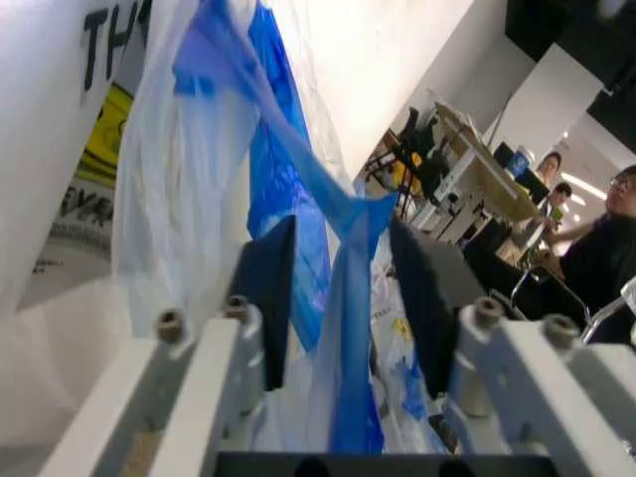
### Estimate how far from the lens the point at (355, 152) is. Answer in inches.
24.7 inches

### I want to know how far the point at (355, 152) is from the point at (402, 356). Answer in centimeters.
41.2 centimeters

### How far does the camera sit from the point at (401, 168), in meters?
3.419 meters

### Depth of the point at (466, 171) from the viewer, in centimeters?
177.1 centimeters

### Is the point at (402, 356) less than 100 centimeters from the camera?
Yes

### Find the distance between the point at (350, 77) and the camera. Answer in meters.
0.467 meters

